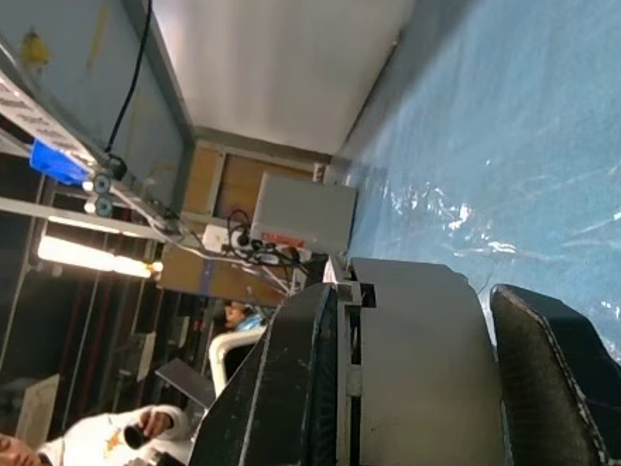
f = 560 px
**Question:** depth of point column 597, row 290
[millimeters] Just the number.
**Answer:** 208

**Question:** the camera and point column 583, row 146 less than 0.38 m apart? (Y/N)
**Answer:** Y.

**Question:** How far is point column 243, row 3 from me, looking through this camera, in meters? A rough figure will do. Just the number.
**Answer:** 0.91

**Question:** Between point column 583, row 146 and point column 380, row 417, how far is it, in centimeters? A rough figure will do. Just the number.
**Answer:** 21

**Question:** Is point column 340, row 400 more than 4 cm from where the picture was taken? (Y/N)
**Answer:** Y.

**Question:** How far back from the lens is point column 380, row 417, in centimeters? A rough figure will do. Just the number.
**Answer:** 9

